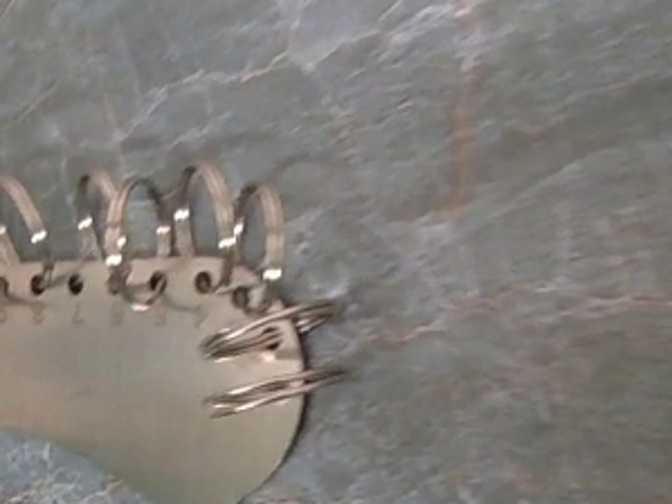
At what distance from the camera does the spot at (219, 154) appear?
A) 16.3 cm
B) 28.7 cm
A)

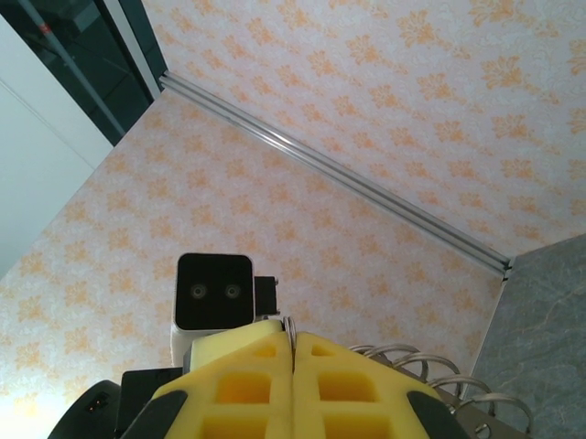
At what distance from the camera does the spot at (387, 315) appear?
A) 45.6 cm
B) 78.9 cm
B)

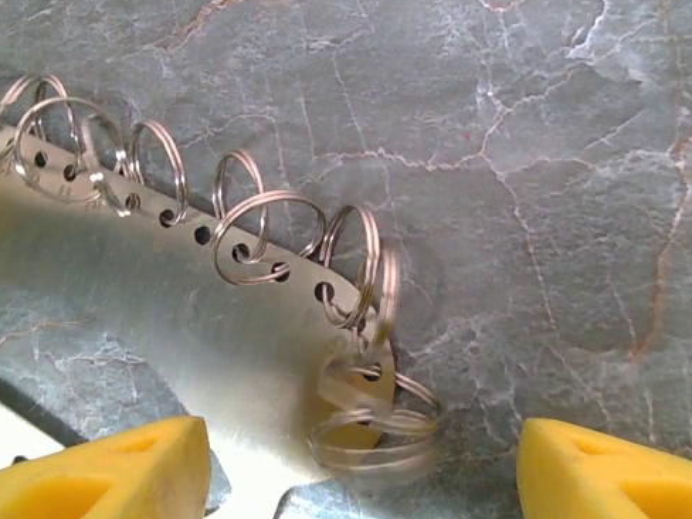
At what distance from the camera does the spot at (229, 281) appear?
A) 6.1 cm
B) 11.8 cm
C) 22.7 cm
B)

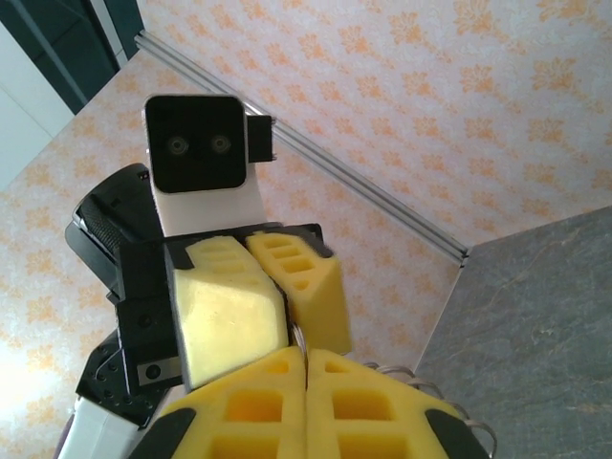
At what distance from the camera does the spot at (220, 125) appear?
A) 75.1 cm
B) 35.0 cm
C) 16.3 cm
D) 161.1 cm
C)

